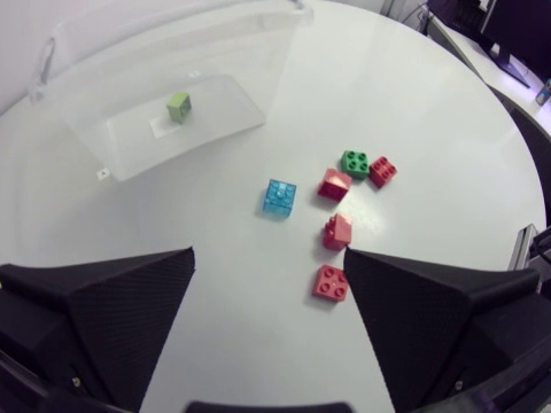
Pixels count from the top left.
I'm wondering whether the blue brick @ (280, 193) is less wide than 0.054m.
yes
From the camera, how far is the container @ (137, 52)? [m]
0.160m
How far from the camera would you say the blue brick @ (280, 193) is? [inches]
11.4in
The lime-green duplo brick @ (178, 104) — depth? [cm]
24.7cm
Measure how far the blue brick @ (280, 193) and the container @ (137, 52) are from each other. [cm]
20.3cm
